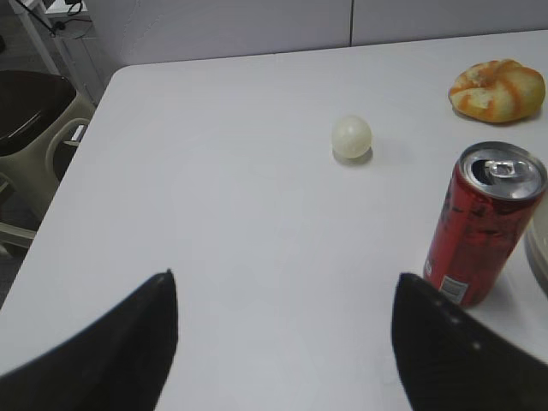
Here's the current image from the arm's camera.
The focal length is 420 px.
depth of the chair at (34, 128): 113.0 cm
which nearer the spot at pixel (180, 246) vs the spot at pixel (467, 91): the spot at pixel (180, 246)
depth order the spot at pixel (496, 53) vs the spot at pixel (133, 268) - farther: the spot at pixel (496, 53)
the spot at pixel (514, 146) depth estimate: 29.3 cm
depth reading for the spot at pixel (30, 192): 110.4 cm
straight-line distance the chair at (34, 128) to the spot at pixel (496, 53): 109.2 cm
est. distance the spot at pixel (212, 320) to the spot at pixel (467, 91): 40.5 cm
